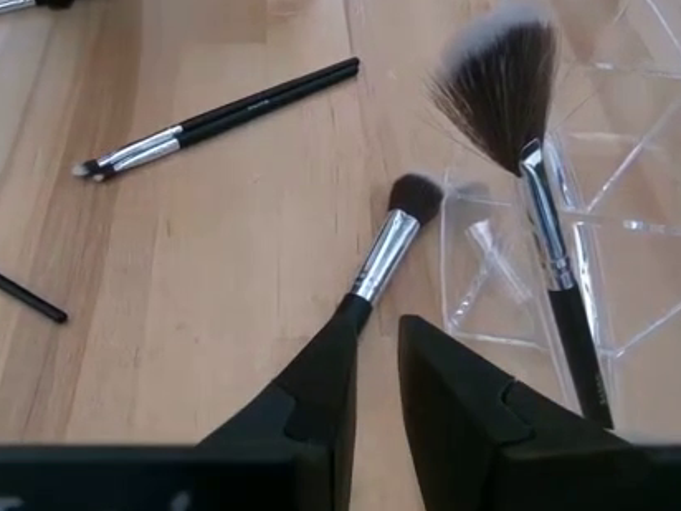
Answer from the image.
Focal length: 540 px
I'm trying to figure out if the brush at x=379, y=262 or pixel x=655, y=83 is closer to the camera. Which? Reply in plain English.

Between the brush at x=379, y=262 and pixel x=655, y=83, the lens is nearest to the brush at x=379, y=262.

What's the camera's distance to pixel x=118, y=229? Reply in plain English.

The camera is separated from pixel x=118, y=229 by 22.1 cm.

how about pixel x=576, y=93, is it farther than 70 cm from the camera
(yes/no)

No.

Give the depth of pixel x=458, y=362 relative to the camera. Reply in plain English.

The camera sees pixel x=458, y=362 at a depth of 8.1 cm.

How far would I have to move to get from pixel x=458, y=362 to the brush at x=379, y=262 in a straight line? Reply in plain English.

In the real scene, pixel x=458, y=362 and the brush at x=379, y=262 are separated by 13.5 cm, point to point.

